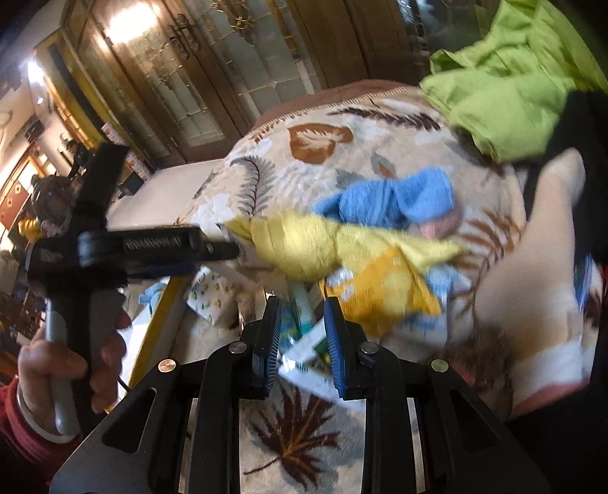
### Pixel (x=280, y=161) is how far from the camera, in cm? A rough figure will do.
About 38 cm

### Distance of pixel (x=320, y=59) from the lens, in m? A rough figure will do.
About 0.72 m

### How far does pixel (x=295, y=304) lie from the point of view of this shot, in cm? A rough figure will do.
About 20 cm

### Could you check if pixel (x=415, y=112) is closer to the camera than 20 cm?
No

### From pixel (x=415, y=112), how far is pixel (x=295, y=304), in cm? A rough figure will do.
About 39 cm

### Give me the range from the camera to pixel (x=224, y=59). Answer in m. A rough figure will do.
About 0.86 m

